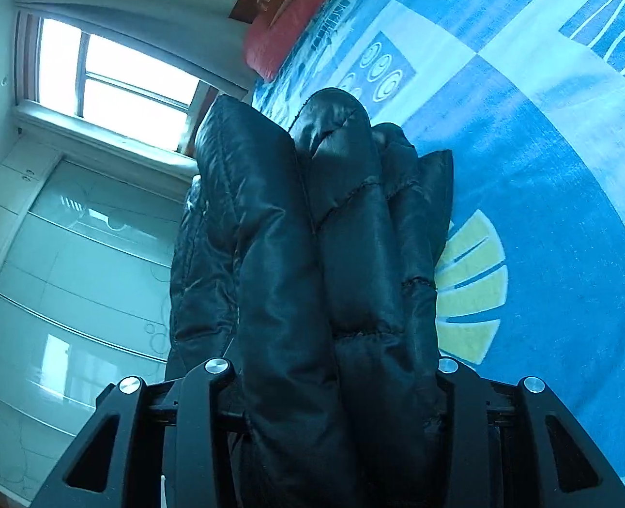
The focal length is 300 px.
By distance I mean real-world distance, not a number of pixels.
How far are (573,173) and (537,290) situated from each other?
0.049 metres

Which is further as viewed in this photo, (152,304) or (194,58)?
(152,304)

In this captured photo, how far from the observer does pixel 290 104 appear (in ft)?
1.805

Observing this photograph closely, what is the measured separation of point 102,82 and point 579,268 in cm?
256.1

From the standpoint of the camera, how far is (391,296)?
0.081m

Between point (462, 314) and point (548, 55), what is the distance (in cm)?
13.4

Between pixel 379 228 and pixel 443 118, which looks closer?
pixel 379 228

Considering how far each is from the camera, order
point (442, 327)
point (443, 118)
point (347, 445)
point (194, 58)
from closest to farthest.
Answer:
point (347, 445) < point (442, 327) < point (443, 118) < point (194, 58)

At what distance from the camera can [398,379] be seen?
0.071 metres

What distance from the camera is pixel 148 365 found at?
166.8 cm

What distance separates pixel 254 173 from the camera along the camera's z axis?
0.316 ft

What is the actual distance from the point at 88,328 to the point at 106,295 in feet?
0.932

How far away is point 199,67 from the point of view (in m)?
1.351

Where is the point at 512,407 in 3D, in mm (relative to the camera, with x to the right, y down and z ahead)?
(53, 44, 60)

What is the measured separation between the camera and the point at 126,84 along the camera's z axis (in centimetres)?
158.3

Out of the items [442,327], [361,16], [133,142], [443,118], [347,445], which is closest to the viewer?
[347,445]

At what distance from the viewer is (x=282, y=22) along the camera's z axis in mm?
909

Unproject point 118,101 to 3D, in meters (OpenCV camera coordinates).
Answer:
(-1.513, -1.113, 1.682)

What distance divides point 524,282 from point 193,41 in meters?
1.782

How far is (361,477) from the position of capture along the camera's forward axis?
65 millimetres

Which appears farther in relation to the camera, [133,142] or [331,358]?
[133,142]

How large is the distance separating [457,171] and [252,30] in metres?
1.407

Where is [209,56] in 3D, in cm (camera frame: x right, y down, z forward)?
(-59.4, -107.2, 130.8)
